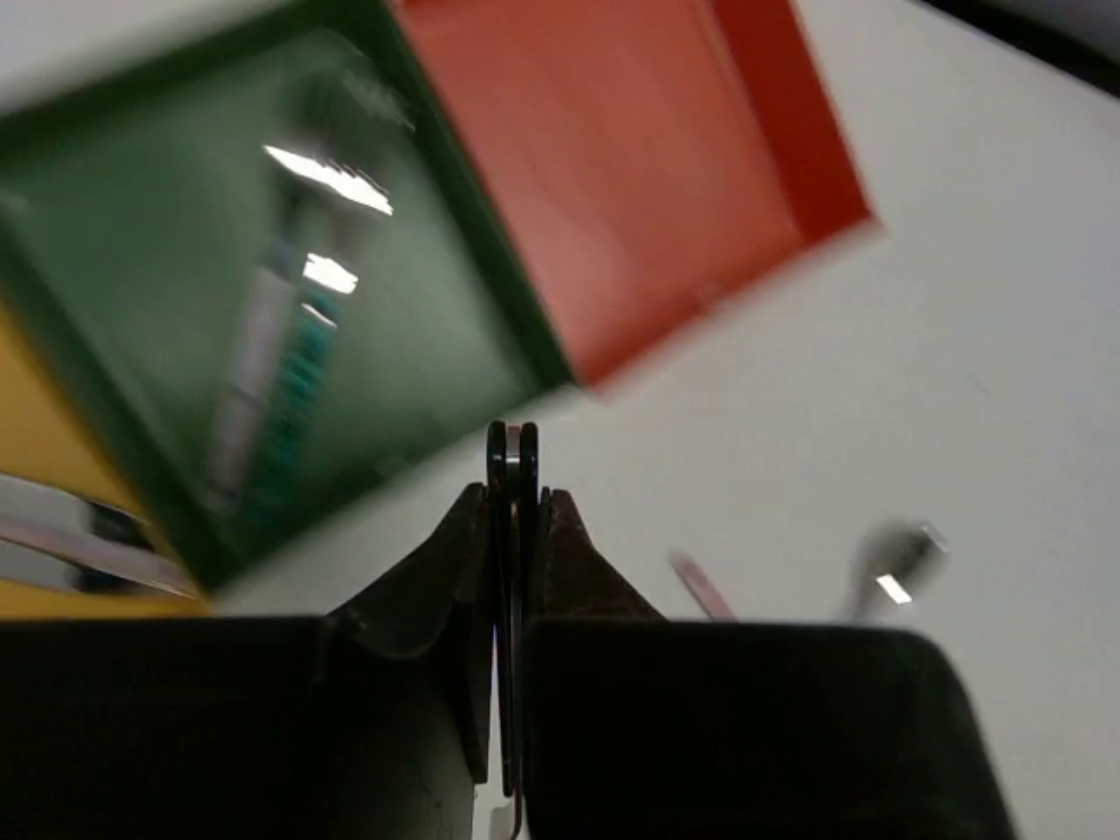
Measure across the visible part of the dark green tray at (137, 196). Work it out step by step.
True size ≈ 21.4 cm
Edge pixels: (147, 63), (372, 487)
Size in pixels = √((372 - 147)² + (487 - 63)²) = 480 px
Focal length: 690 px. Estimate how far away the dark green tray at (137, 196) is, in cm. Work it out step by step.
Distance = focal length × true size / size in pixels = 690 × 21.4 / 480 = 30.8 cm
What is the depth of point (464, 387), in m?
0.359
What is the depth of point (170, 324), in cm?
31.1
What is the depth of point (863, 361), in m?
0.444
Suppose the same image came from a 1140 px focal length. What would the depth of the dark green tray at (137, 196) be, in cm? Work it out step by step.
Distance = focal length × true size / size in pixels = 1140 × 21.4 / 480 = 50.8 cm
